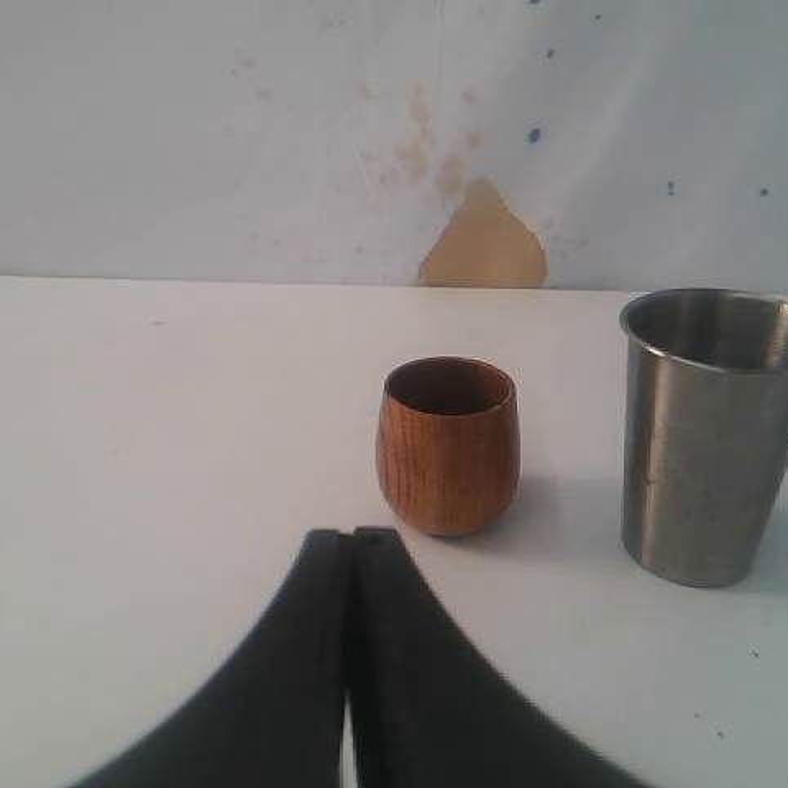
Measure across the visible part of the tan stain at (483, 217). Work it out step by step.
True span ≈ 9.4 cm
Edges: (483, 178), (483, 286)
Apparent span = 286 - 178 = 108 px
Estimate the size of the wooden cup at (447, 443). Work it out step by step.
True span ≈ 9.8 cm
Edges: (447, 358), (447, 536)
Apparent span = 536 - 358 = 178 px
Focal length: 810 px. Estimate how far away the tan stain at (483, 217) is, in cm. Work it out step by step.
Distance from the camera = focal length × true span / apparent span = 810 × 9.4 / 108 = 70.5 cm
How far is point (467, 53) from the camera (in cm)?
61.0
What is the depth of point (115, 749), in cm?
31.7
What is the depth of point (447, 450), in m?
0.395
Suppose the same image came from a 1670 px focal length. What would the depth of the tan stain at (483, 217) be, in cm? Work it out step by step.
Distance from the camera = focal length × true span / apparent span = 1670 × 9.4 / 108 = 145.4 cm
